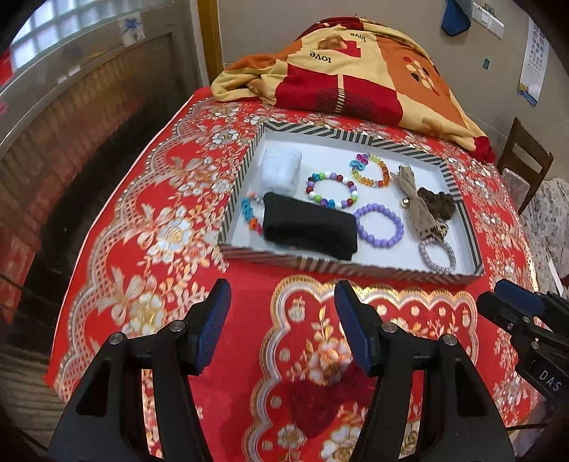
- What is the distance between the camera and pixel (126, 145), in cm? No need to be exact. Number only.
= 40
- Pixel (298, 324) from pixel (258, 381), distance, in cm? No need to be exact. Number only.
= 7
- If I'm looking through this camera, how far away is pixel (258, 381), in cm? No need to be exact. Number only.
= 17
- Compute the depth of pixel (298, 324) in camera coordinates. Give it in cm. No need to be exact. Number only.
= 20
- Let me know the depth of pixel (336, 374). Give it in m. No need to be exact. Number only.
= 0.18
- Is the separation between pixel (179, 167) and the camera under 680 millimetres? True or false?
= True.
